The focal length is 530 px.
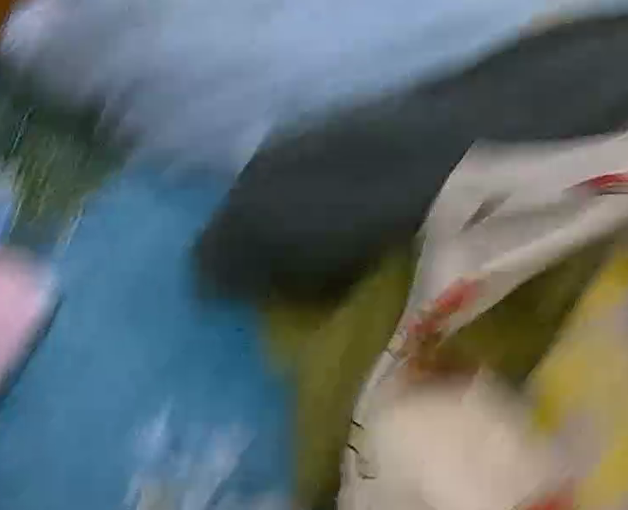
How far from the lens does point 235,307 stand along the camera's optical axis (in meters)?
0.372

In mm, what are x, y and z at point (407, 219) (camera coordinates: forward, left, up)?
(255, -45, 18)

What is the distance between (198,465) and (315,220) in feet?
0.557

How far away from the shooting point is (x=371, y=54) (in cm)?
37.8

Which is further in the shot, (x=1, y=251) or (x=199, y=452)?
(x=1, y=251)

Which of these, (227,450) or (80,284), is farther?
(80,284)

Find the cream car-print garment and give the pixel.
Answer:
[466, 506]

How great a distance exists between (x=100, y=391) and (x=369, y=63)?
12.01 inches

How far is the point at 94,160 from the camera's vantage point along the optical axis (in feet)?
1.617

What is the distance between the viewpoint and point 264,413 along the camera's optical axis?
0.323 m

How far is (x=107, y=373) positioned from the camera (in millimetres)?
363

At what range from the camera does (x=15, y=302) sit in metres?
0.396

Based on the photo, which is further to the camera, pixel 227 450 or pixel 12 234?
pixel 12 234

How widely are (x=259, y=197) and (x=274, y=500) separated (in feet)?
0.581

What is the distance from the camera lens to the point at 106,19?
0.439 metres

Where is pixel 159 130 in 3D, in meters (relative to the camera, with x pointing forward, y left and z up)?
(0.423, 0.127, 0.108)

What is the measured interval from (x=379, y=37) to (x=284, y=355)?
25.2cm

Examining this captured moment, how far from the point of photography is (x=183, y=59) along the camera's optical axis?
1.331 ft
